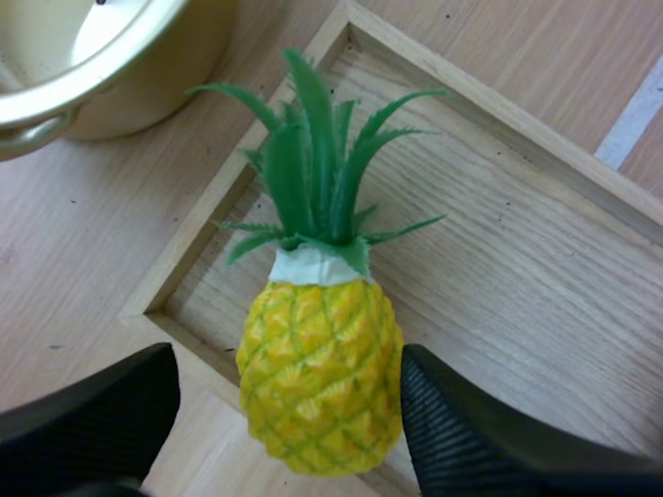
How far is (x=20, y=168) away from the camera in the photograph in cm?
19.3

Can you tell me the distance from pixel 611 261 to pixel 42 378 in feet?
0.851

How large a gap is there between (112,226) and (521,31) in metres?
0.208

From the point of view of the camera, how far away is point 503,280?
0.166m

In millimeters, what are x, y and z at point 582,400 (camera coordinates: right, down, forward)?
(101, 61, 163)

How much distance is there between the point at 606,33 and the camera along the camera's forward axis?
175 millimetres

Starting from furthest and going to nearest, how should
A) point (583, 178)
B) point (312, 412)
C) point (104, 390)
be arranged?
point (583, 178) > point (312, 412) > point (104, 390)

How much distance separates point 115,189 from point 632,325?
23.5 centimetres

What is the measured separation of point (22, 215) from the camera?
0.192m

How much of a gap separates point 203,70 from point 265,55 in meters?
0.030

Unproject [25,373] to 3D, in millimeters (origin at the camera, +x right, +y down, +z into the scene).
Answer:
(-148, 58, 189)

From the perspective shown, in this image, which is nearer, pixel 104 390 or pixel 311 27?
pixel 104 390

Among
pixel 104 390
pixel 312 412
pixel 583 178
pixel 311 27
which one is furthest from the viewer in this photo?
pixel 311 27

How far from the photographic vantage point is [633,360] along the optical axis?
0.530ft

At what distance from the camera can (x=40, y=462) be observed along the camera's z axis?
0.211ft

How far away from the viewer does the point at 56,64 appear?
7.53 inches

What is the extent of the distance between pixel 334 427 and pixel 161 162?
0.473 ft

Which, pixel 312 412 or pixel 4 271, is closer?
pixel 312 412

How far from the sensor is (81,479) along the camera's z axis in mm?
74

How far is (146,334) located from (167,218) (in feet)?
0.182

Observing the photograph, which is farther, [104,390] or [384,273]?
[384,273]

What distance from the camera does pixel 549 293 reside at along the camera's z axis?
0.541 feet

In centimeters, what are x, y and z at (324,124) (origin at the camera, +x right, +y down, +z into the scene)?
(-0.3, -3.8, 11.9)
